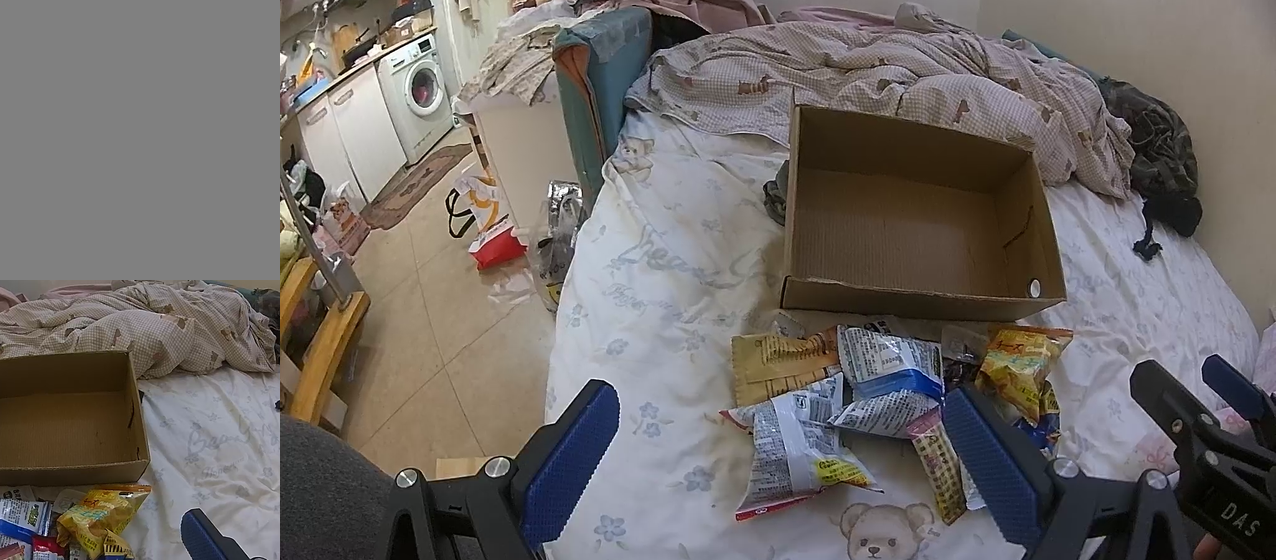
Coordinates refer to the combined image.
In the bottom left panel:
The depth gap between the yellow bag at (100, 515) and the farther empty cardboard box at (45, 420) is one hundred seventy millimetres.
The depth gap between the spot at pixel (79, 544) and the farther crumpled checked duvet at (128, 331) is three hundred thirty-nine millimetres.
The depth gap between the spot at pixel (11, 534) and the farther spot at pixel (44, 517) is fifty-one millimetres.
The depth gap between the spot at pixel (218, 405) and the farther spot at pixel (244, 387) is ninety millimetres.
In this image, the depth of the spot at pixel (173, 333) is roughly five hundred eighty-six millimetres.
The distance from the empty cardboard box at (45, 420) to the crumpled checked duvet at (128, 331) is three hundred eighteen millimetres.
The spot at pixel (173, 333) and the spot at pixel (11, 534) are five hundred thirty-five millimetres apart.
